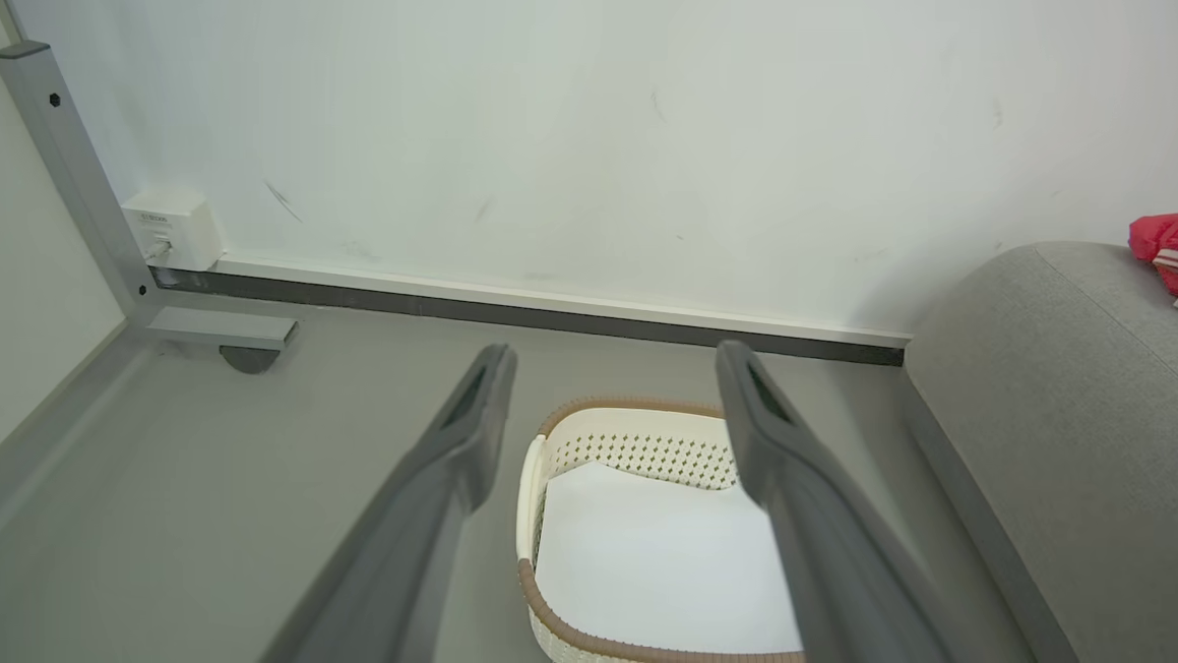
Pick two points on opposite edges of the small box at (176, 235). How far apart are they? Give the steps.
True size ~ 11.3 cm
Endpoints: (158, 188), (190, 270)
Size in the image = sqrt((190 - 158)**2 + (270 - 188)**2) = 88 px
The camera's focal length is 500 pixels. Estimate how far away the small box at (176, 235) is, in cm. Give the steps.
Depth = focal length * true size / size in the image = 500 * 11.3 / 88 = 64.2 cm
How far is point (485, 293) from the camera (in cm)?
75.4
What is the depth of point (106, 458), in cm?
53.0
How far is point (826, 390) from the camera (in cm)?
80.4
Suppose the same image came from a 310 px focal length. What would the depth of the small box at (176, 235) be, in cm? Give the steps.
Depth = focal length * true size / size in the image = 310 * 11.3 / 88 = 39.8 cm
